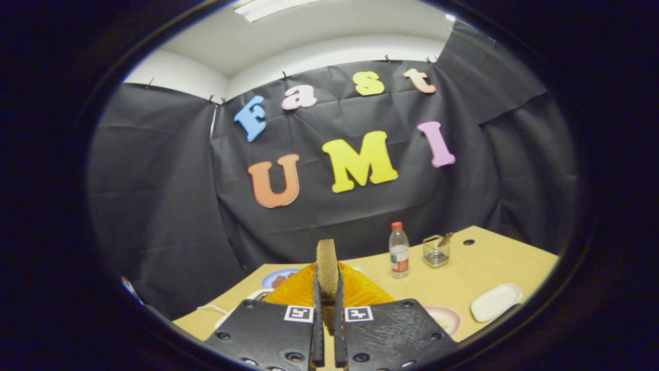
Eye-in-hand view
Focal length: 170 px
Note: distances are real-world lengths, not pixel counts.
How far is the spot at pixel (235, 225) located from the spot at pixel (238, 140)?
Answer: about 611 mm
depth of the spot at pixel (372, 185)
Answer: about 842 mm
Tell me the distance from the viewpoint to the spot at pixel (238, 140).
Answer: about 902 mm
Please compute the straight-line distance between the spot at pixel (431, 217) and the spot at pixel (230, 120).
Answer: about 1491 mm
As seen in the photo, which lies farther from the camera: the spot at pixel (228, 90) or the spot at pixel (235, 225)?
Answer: the spot at pixel (228, 90)
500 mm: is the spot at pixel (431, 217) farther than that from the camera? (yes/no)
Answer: yes
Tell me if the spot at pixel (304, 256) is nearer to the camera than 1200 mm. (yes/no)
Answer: yes
